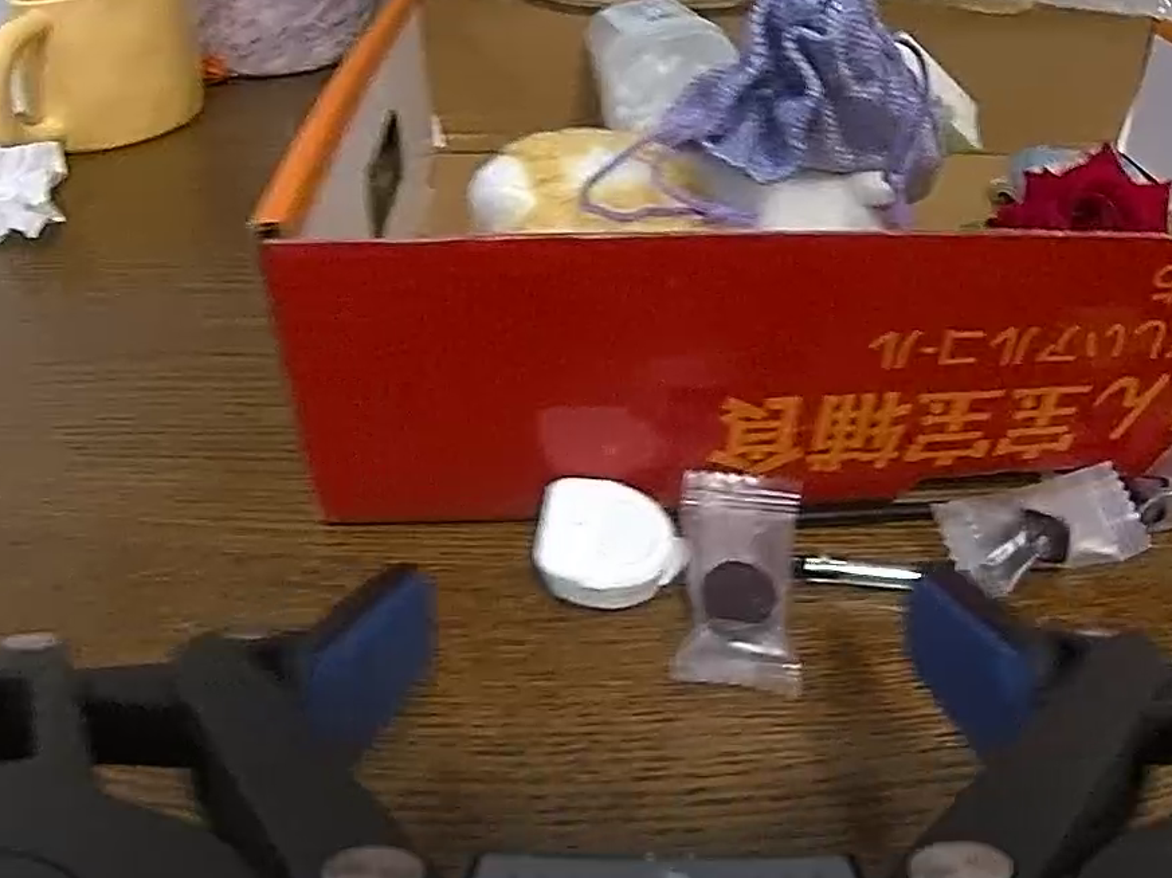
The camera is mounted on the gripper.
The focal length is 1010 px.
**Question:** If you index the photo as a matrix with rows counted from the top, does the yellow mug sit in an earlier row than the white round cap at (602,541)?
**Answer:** yes

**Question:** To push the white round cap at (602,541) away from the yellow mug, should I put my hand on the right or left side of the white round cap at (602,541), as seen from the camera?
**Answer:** left

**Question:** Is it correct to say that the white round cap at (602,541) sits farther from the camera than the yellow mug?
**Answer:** no

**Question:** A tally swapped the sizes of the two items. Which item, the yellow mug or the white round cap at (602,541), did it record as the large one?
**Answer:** the white round cap

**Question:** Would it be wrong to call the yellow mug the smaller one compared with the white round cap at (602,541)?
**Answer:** yes

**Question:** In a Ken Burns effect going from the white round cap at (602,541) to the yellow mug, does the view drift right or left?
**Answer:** left

